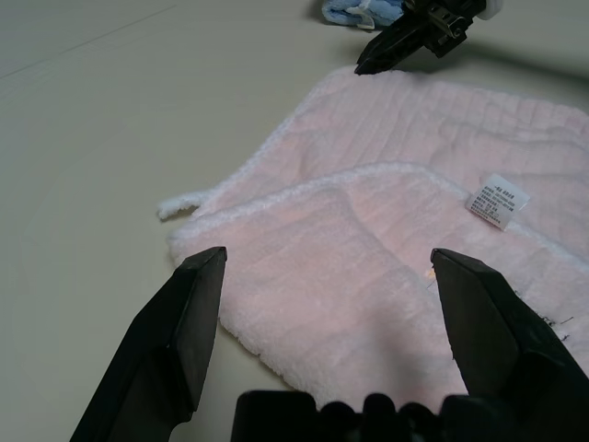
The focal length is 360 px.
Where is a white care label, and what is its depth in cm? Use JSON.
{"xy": [497, 200], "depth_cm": 22.9}
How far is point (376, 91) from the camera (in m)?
0.344
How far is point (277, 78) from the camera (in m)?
0.359
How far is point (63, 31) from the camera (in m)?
0.442
